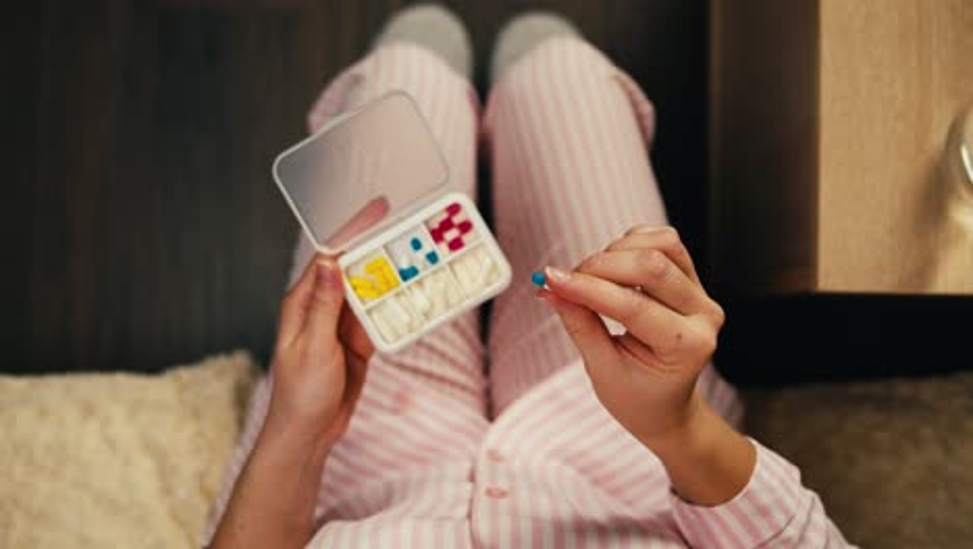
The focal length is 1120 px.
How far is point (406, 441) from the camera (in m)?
0.774
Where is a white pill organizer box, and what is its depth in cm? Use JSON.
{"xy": [391, 221], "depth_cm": 70.7}
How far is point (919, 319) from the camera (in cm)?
88.8
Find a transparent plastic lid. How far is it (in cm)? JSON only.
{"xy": [360, 171], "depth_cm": 71.6}
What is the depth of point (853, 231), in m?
0.685
